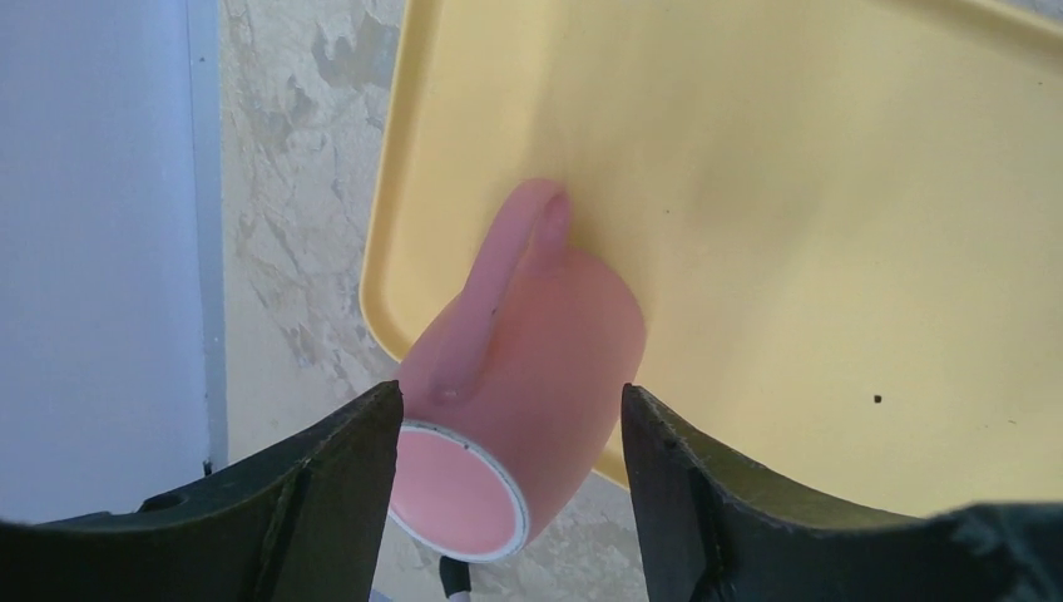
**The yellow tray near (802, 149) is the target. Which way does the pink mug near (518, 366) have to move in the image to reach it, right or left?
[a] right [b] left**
[a] right

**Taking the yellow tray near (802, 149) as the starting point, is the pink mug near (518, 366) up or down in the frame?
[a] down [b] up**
[a] down

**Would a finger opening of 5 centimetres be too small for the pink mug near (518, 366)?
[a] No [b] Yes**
[b] Yes

